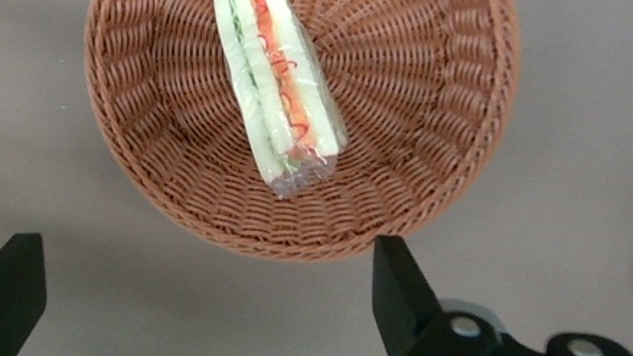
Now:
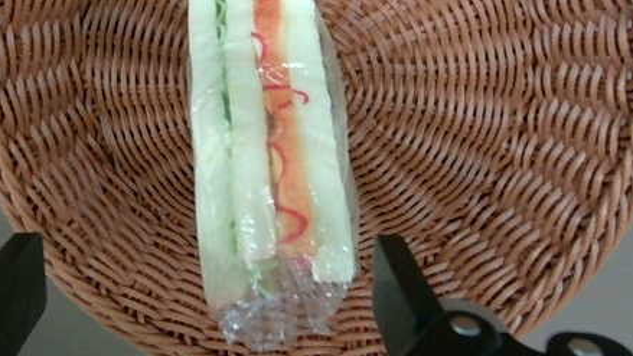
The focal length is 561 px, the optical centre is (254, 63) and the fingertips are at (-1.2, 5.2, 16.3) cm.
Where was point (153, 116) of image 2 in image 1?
[208, 102]
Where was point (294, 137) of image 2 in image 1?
[293, 85]
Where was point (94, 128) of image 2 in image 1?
[172, 119]
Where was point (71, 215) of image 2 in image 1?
[170, 175]
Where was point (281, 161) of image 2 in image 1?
[288, 100]
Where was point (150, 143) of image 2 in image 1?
[210, 120]
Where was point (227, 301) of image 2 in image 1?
[274, 177]
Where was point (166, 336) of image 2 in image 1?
[247, 238]
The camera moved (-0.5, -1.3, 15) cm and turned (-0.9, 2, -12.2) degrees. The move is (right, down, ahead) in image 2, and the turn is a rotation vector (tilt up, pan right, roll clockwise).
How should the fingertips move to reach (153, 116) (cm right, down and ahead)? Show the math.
Same point in image 1: (208, 102)
Lens distortion: small
Without the rotation = (208, 102) rotated by (0.9, -2, 12.2) degrees = (182, 81)
Parallax in y = 81 − 116 = -35 px
Pixels from centre = 81 − 63 = 18 px
Depth = (focal length × move down − pixels from centre × move ahead) / parallax = (561 × (-1.3) − 18 × 15) / (-35) = (-729.3 − 270) / (-35) = -999.3 / (-35) = 28.6 cm
Right of the camera = (x − centre x) × depth / focal length = (153 − 254) × 28.6 / 561 = -5.1 cm
Down from the camera = (y − centre y) × depth / focal length = (116 − 63) × 28.6 / 561 = 2.7 cm
From the fingertips = (right, down, depth) − fingertips = (-5.1, 2.7, 28.6) − (-1.2, 5.2, 16.3) = (-3.9, -2.5, 12.3) cm
Between the fingers? no
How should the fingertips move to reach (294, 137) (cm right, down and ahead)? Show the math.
Same point in image 1: (293, 85)
Lens distortion: small
Without the rotation = (293, 85) rotated by (0.9, -2, 12.2) degrees = (269, 82)
Parallax in y = 82 − 137 = -55 px
Pixels from centre = 82 − 63 = 19 px
Depth = (focal length × move down − pixels from centre × move ahead) / parallax = (561 × (-1.3) − 19 × 15) / (-55) = (-729.3 − 285) / (-55) = -1014.3 / (-55) = 18.4 cm
Right of the camera = (x − centre x) × depth / focal length = (294 − 254) × 18.4 / 561 = 1.3 cm
Down from the camera = (y − centre y) × depth / focal length = (137 − 63) × 18.4 / 561 = 2.4 cm
From the fingertips = (right, down, depth) − fingertips = (1.3, 2.4, 18.4) − (-1.2, 5.2, 16.3) = (2.5, -2.8, 2.1) cm
Between the fingers? no
